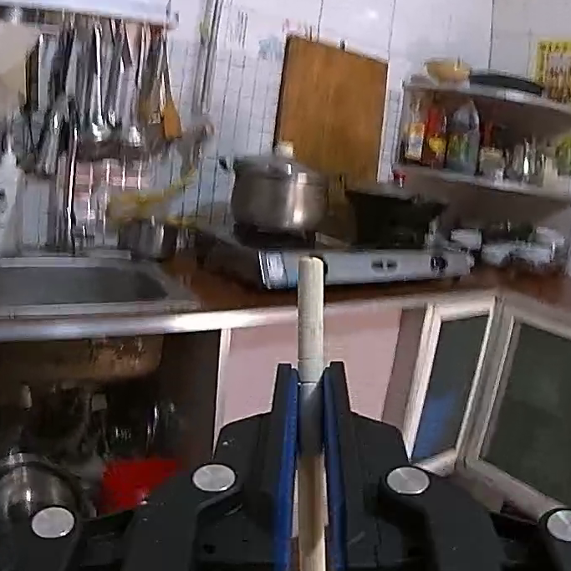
(1) Looking at this image, is the steel pot seen at [278, 194] too wide for a gripper whose fingers open to 20 inches? Return JSON.
Solution: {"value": false}
(2) Hey, the place where the steel pot seen at [278, 194] is: how would the gas stove seen at [256, 258] have to move to get there, in the camera's left/right, up/down and forward/back? In inches, please. Round it. Use signs: + is right and down and forward. Return JSON.
Solution: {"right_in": 2, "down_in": -6, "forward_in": 4}
